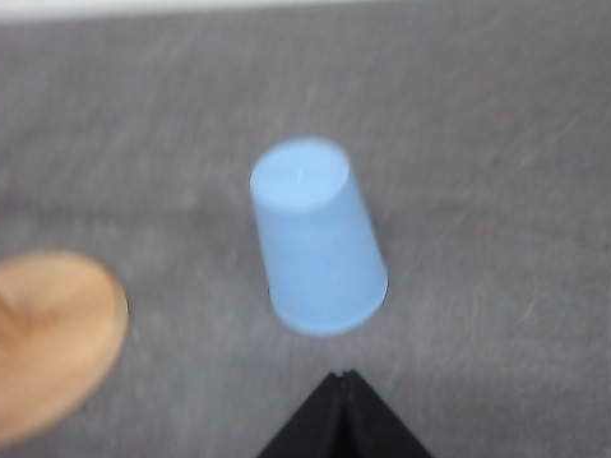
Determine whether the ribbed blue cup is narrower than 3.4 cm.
no
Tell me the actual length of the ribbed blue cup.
About 12.8 cm, I think.
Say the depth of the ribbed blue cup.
34.7 cm.
